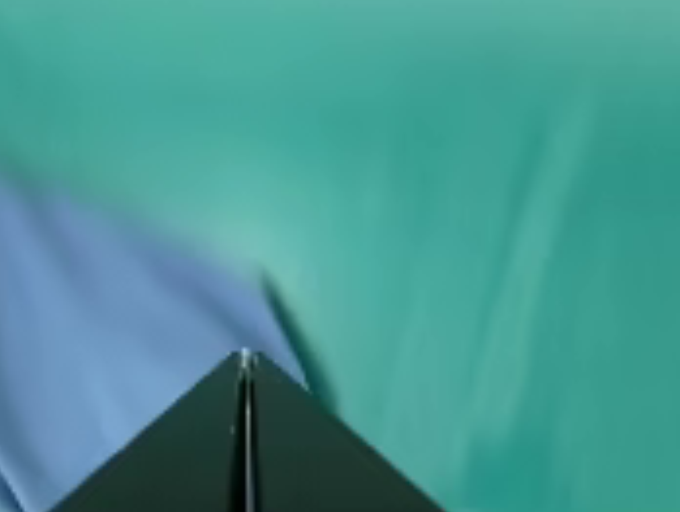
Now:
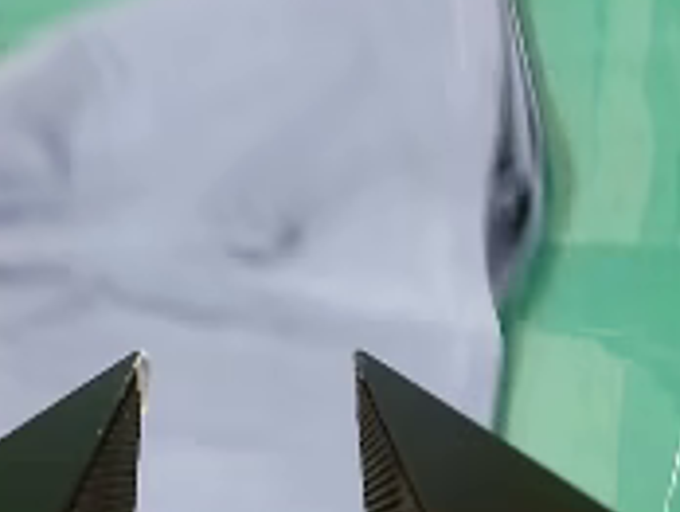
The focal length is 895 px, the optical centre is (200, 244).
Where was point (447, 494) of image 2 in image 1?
on the gripper
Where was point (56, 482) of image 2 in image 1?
on the gripper
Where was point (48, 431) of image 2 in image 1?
on the gripper
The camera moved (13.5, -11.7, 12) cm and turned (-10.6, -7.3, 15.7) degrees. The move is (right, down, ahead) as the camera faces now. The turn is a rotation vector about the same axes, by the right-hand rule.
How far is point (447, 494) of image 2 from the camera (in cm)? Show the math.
Same point in image 1: it moves with the camera, so can't triangulate
Depth ≈ 11.1 cm
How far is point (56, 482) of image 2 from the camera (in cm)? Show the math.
Same point in image 1: it moves with the camera, so can't triangulate
Depth ≈ 11.6 cm
